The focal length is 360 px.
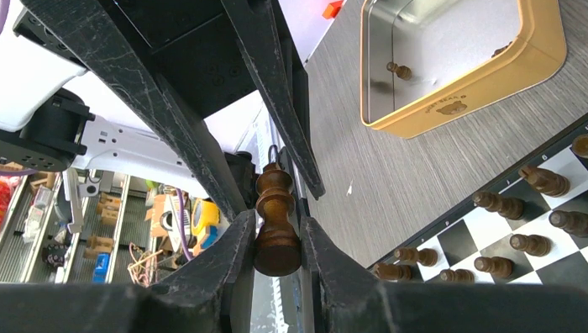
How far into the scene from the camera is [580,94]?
275mm

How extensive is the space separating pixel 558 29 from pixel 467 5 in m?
0.122

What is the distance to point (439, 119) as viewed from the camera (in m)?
0.371

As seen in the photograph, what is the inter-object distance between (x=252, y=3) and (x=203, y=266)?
0.349 ft

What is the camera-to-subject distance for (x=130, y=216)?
4094 mm

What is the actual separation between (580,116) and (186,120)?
28.3 cm

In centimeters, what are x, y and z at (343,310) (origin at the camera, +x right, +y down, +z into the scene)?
(0.6, 1.8, 4.6)

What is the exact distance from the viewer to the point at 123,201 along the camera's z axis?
4.065 metres

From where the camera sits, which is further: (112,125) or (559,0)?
(112,125)

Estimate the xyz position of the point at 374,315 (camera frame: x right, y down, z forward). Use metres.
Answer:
(0.008, 0.016, 0.038)

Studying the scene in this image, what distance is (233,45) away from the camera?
174mm

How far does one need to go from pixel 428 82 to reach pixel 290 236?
0.345 meters

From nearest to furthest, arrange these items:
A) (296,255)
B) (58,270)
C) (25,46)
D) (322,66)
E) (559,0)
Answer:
1. (296,255)
2. (25,46)
3. (559,0)
4. (322,66)
5. (58,270)

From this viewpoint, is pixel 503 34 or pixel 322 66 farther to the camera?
pixel 322 66

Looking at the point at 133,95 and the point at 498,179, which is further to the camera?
the point at 498,179

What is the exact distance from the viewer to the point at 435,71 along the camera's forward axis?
407mm

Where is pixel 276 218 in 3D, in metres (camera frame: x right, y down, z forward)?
(-0.007, 0.020, 0.137)

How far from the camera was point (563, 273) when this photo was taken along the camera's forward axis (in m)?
0.242

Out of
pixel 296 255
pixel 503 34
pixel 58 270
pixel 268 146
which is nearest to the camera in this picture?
pixel 296 255

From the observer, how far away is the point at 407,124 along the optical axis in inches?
15.03

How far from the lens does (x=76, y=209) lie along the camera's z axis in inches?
32.95

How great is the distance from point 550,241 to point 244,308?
0.821ft

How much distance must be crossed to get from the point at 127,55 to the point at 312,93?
0.539 metres
